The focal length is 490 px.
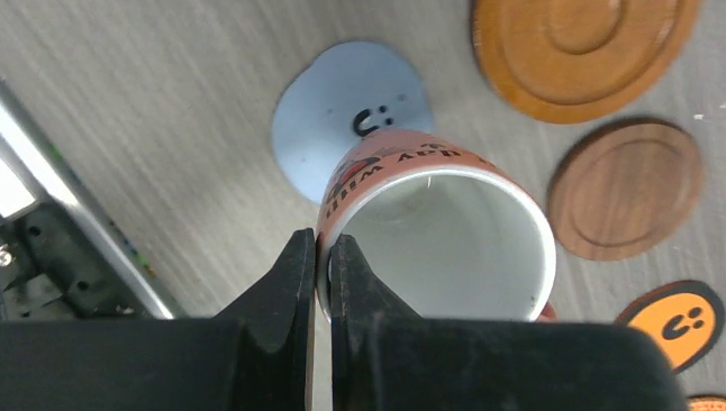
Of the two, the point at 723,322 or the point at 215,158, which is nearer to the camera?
the point at 215,158

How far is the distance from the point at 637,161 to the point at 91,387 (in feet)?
0.995

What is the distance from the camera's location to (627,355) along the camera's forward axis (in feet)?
0.112

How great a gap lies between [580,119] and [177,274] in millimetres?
238

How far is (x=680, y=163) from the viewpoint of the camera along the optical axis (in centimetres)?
28.4

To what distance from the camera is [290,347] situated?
7.6 centimetres

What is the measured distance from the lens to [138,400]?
1.18 inches

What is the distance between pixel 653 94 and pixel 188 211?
260 millimetres

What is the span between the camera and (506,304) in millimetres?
153

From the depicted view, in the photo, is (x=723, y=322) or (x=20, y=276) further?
(x=723, y=322)

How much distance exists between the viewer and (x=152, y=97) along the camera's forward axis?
9.06 inches

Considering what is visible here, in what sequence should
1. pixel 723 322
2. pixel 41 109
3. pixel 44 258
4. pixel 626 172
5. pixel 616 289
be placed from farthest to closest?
pixel 723 322
pixel 616 289
pixel 626 172
pixel 44 258
pixel 41 109

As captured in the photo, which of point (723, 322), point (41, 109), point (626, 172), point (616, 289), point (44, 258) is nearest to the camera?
point (41, 109)

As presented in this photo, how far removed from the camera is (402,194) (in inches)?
7.85

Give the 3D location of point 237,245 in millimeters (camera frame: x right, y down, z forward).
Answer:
(-72, 23, 274)

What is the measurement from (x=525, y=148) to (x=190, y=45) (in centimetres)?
18.3

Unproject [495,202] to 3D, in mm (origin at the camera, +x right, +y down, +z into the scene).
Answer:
(40, -1, 153)

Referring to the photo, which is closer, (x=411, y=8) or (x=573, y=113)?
(x=411, y=8)

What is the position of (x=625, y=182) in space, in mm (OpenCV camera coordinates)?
(148, -13, 284)

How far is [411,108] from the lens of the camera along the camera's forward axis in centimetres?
25.0

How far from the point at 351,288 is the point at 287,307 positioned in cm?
1.6

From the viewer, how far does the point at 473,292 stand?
0.535ft

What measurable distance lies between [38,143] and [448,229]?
20.5 centimetres
